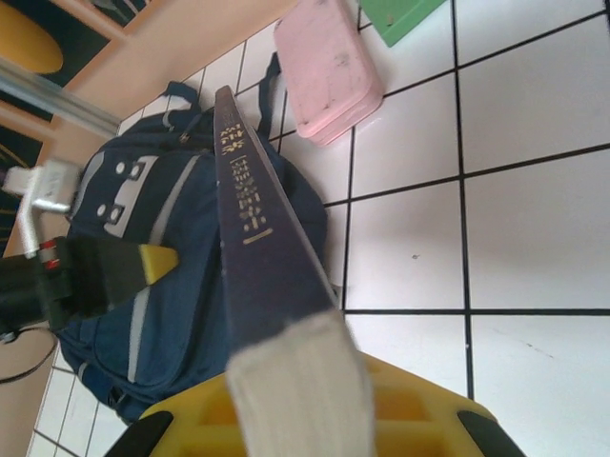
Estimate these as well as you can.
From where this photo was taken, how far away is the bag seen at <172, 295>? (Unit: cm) Roughly 33.5 cm from the viewpoint.
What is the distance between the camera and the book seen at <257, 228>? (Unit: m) 0.073 m, roughly.
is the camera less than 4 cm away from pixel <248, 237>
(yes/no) no
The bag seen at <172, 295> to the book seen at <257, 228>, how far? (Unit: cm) Best guess: 29.0 cm.
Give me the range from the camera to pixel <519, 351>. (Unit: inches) Close to 8.9 in.
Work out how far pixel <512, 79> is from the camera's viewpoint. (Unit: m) 0.279 m.
